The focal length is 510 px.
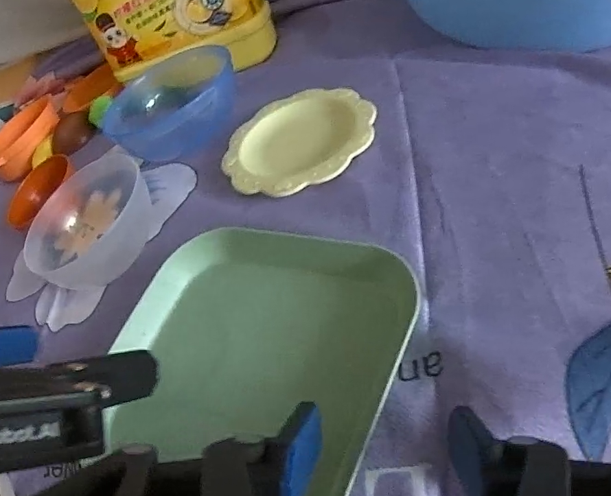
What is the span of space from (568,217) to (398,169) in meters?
0.095

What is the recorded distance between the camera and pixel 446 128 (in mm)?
273

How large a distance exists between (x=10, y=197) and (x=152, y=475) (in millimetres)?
456

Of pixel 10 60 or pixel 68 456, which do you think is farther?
pixel 10 60

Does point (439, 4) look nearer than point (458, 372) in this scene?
No

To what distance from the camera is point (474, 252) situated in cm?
21.6

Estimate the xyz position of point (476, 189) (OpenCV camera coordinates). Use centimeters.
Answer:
(8.3, -3.0, 23.8)

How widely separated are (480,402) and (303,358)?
0.233 feet

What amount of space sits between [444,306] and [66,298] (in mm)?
238

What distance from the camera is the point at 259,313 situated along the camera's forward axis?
0.687 ft

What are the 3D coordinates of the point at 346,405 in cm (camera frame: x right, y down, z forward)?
(1.5, 6.0, 18.6)

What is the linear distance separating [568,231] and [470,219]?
47 mm

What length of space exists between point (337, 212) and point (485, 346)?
4.37 inches

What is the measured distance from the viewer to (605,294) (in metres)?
0.177

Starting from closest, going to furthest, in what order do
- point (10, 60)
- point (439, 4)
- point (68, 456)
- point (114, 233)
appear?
point (68, 456), point (114, 233), point (439, 4), point (10, 60)

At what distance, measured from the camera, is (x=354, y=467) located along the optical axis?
0.545 feet

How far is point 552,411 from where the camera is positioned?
0.153m

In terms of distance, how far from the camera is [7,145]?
1.576 ft

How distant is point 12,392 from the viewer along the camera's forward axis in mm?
128

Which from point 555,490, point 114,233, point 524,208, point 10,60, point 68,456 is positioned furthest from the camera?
point 10,60

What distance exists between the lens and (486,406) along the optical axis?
0.537 ft

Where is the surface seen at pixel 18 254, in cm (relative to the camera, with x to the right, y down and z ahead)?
(-23.8, 0.0, 36.9)
